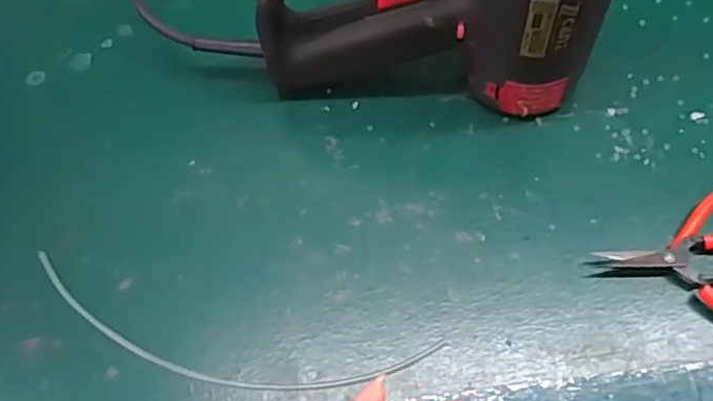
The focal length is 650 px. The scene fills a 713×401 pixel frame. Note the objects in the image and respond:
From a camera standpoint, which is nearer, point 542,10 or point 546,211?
point 542,10

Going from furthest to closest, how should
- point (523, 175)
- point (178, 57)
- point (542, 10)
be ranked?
point (178, 57), point (523, 175), point (542, 10)

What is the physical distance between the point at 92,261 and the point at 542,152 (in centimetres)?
25.2

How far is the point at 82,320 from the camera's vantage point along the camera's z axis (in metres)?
0.33

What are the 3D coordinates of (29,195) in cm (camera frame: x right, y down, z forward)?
(-18.4, -0.4, 37.1)

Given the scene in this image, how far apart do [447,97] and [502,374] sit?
0.16 m

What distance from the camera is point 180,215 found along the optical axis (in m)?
0.36

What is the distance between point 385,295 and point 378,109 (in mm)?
112

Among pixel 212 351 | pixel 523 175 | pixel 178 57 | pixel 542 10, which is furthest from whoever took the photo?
pixel 178 57

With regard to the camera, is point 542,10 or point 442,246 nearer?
point 542,10

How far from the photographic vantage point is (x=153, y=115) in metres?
0.39

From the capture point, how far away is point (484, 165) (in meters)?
0.36

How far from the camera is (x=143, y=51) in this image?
1.344ft

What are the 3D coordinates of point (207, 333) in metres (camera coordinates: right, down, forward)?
(-0.073, 0.065, 0.323)

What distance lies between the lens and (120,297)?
13.28 inches

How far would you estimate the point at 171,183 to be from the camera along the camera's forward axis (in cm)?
36.6

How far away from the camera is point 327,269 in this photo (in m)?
0.34

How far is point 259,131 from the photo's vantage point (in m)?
0.38

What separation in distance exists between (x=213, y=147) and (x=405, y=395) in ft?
0.57

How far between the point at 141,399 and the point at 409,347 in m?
0.13

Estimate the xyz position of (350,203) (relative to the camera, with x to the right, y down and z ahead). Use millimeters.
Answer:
(-3, 1, 353)

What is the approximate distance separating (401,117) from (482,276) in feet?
0.34

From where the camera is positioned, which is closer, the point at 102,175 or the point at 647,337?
the point at 647,337
